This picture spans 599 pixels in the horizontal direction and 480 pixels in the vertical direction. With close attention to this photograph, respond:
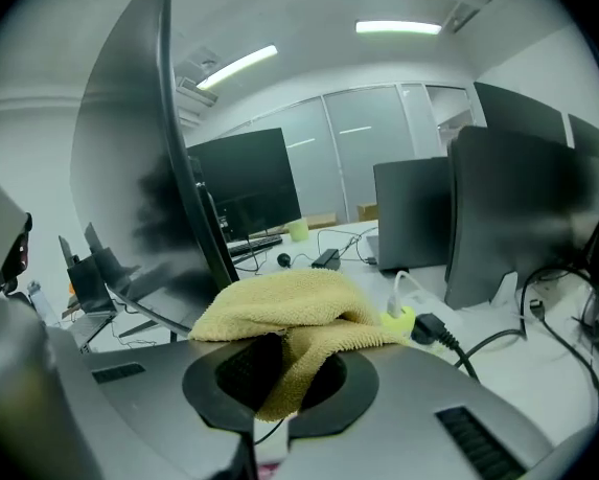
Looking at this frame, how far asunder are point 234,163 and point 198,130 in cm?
318.9

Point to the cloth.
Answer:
(281, 306)

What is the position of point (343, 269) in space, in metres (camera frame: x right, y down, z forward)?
(0.120, 0.079, 0.419)

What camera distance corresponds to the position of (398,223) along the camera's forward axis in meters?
0.290

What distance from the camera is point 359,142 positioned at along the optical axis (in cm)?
205.8

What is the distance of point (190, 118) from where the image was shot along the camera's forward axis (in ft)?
6.621

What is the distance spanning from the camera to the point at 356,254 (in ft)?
1.582

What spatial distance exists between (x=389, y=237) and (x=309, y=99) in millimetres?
2708

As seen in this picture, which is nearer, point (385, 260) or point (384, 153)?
point (385, 260)

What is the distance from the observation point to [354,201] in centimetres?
237.7

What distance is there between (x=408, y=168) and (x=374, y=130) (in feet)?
8.012

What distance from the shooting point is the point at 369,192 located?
228.6 cm

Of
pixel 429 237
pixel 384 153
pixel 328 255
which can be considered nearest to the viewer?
pixel 429 237

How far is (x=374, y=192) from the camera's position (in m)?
2.266

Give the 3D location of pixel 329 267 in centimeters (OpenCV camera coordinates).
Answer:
(7.7, 6.9, 39.4)

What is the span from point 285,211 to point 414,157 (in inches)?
98.32

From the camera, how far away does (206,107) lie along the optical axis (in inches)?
84.93

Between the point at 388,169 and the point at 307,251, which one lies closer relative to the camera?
the point at 388,169
